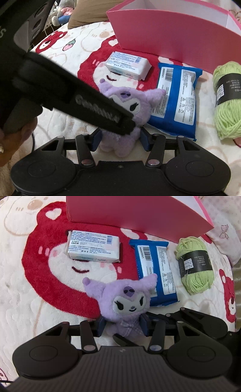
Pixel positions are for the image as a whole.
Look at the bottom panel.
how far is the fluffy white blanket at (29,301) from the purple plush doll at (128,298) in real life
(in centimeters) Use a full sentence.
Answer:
A straight line from the purple plush doll at (128,298) to the fluffy white blanket at (29,301) would be 14.2 cm long.
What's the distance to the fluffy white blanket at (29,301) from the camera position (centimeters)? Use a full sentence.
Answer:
From the lens, the fluffy white blanket at (29,301) is about 12.1 cm away.
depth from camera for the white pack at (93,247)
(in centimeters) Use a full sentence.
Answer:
Relative to the camera, the white pack at (93,247) sits at a depth of 15.4 cm.
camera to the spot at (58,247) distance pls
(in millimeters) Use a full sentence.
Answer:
From where the picture was taken, the spot at (58,247) is about 150 mm away.
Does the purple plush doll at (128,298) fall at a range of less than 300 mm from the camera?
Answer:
yes
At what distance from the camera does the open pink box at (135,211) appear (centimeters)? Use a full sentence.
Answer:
The open pink box at (135,211) sits 15.1 cm from the camera.
